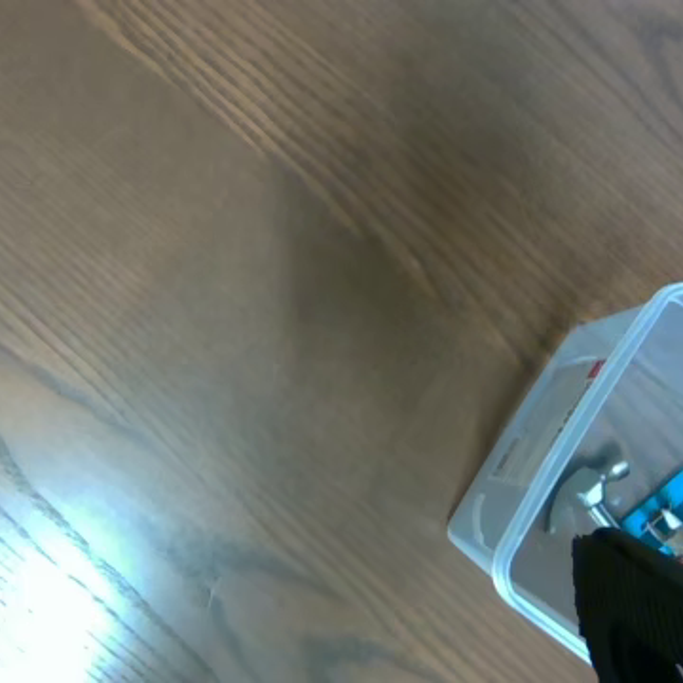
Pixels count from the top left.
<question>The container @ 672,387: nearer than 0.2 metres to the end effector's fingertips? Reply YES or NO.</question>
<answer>NO</answer>
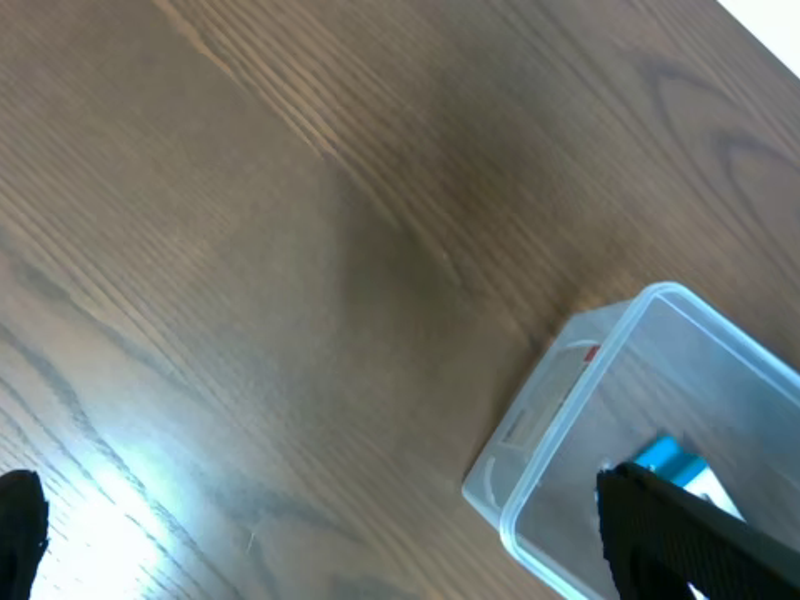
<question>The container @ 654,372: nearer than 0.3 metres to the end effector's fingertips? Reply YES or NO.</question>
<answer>NO</answer>
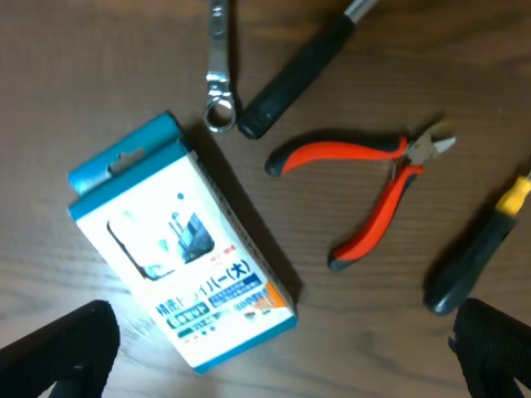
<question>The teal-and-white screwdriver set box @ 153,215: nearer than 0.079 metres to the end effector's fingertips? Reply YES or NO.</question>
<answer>NO</answer>
